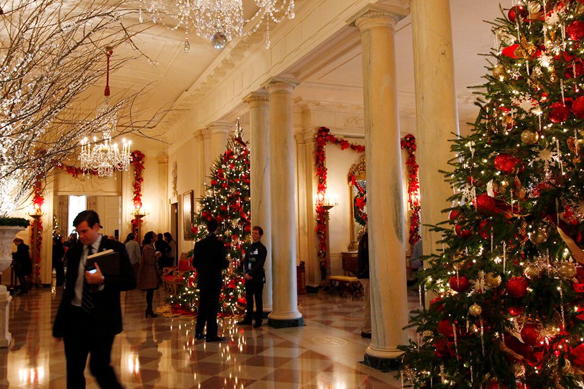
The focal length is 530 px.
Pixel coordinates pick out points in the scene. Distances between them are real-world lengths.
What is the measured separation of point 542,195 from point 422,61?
7.41ft

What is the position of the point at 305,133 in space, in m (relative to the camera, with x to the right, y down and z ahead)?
(0.33, -1.52, 13.02)

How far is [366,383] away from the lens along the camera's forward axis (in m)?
5.02

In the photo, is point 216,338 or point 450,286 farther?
point 216,338

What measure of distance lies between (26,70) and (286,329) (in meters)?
5.68

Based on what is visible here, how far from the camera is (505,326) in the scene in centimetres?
331

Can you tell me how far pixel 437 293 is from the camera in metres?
4.03

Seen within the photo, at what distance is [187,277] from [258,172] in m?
2.41

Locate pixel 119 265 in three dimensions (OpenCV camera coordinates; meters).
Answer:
(-1.22, 0.50, 3.76)

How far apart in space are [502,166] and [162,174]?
50.6 ft

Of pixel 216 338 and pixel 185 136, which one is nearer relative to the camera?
pixel 216 338

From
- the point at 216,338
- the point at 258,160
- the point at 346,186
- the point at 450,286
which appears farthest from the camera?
the point at 346,186

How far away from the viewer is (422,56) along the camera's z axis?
16.5ft

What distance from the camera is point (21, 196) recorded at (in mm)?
6179

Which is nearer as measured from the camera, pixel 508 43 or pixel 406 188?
pixel 508 43

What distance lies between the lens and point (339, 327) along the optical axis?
26.8ft

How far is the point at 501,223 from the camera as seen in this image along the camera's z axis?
334 cm

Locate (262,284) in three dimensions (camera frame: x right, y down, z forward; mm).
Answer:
(-467, 1418, 8417)

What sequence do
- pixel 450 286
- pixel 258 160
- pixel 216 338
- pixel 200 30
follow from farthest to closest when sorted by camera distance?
pixel 258 160
pixel 216 338
pixel 200 30
pixel 450 286

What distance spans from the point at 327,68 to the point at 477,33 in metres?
2.87

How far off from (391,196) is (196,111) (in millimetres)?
8842

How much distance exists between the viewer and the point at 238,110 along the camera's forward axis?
10527 mm

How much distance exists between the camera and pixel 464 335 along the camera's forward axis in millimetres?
3456
